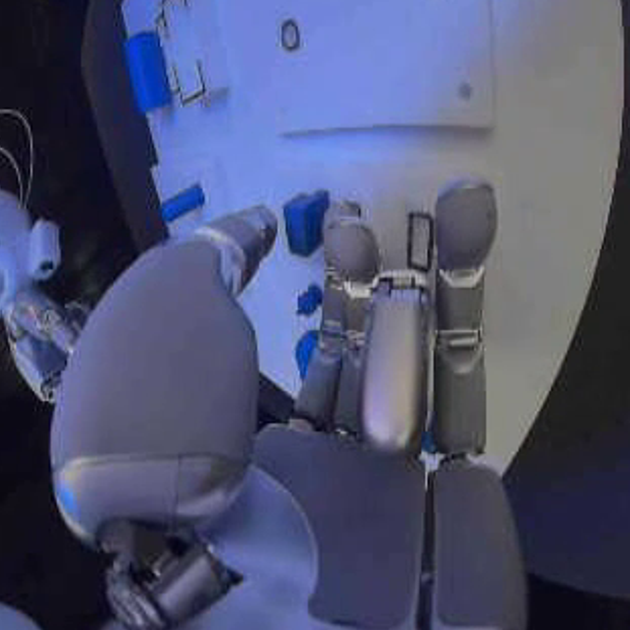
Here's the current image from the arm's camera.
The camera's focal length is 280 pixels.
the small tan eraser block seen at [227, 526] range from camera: not in this picture
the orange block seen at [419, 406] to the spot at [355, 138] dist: not found
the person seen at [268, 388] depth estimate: person not visible
